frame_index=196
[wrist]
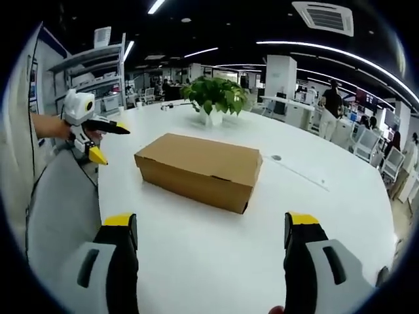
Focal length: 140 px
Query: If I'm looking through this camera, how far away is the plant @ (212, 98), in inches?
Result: 26.9 inches.
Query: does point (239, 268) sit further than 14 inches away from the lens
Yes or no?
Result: No.
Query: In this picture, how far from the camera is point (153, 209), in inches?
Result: 11.2 inches.
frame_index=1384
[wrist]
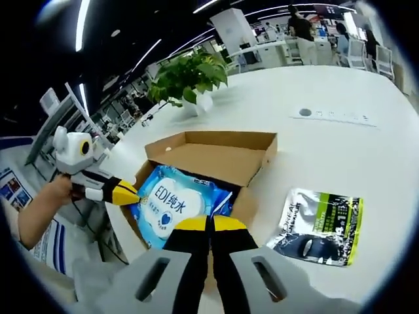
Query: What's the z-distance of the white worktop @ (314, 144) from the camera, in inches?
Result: 9.7 inches.
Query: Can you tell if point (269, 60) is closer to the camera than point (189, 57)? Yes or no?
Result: No.
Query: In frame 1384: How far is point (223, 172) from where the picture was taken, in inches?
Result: 8.7 inches.
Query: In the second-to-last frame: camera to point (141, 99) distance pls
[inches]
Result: 181.2 inches.
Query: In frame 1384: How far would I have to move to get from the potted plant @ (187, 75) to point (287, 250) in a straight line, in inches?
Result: 23.7 inches.
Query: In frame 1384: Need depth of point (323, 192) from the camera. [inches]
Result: 6.8 inches.
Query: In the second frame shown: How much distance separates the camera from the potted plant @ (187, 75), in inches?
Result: 18.8 inches.
